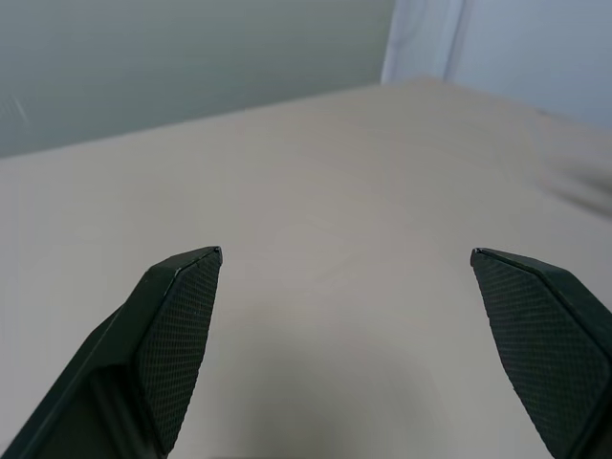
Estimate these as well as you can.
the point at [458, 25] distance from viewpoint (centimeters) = 93.2
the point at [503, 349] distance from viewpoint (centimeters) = 8.8
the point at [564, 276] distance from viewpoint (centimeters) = 7.4
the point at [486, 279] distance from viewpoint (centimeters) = 9.6
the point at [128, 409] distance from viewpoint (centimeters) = 6.0
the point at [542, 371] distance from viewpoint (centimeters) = 7.3
